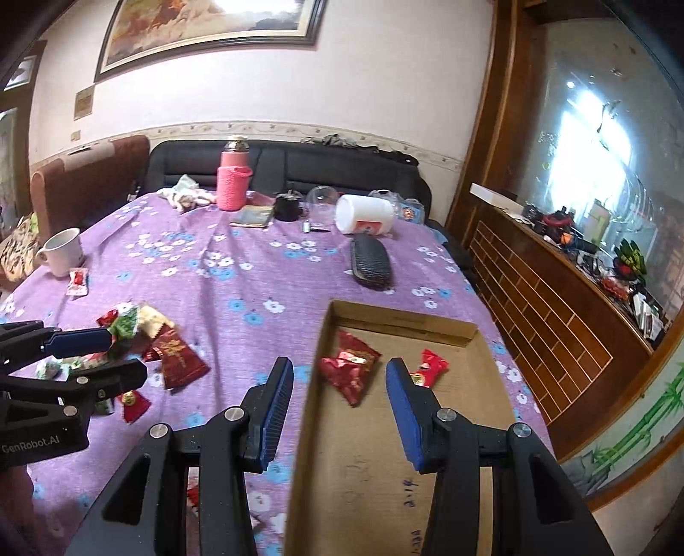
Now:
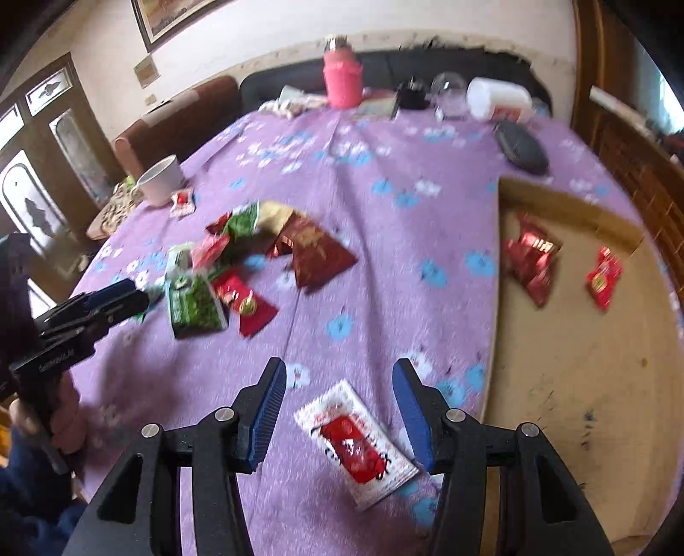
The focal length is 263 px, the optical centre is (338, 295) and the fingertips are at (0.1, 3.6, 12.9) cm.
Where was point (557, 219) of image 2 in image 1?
[386, 329]
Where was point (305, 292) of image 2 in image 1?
[170, 392]
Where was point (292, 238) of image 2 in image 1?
[161, 348]
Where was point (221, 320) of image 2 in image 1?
[108, 406]
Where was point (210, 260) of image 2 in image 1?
[100, 353]
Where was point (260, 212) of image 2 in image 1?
[140, 316]
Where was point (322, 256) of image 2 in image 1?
[182, 365]
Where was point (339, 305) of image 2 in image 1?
[195, 404]
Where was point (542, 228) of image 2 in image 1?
[364, 342]
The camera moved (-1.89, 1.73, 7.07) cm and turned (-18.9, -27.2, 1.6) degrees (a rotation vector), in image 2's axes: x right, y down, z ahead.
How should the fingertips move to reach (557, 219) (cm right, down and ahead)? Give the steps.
In image 1: (386, 329)
Lens distortion: too large to triangulate
Estimated depth: about 18.8 cm
Right of the camera: about 22.1 cm
Down from the camera: about -7.7 cm
From the fingertips = (right, down, depth) - fingertips = (22.1, -7.7, 18.8) - (0.1, 3.6, 12.9) = (22.0, -11.3, 5.9) cm
Would closing now pinch that exact spot? no
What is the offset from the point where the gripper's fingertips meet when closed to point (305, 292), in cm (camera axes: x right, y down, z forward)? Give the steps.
In image 1: (170, 392)
Lens distortion: too large to triangulate
Estimated depth: about 20.3 cm
Right of the camera = (x - centre x) * depth / focal length = (305 - 338) * 20.3 / 263 = -2.5 cm
Down from the camera = (y - centre y) * depth / focal length = (292 - 295) * 20.3 / 263 = -0.2 cm
From the fingertips = (right, down, depth) - fingertips = (-2.5, -0.2, 20.3) - (0.1, 3.6, 12.9) = (-2.6, -3.8, 7.4) cm
Would closing now pinch that exact spot? no
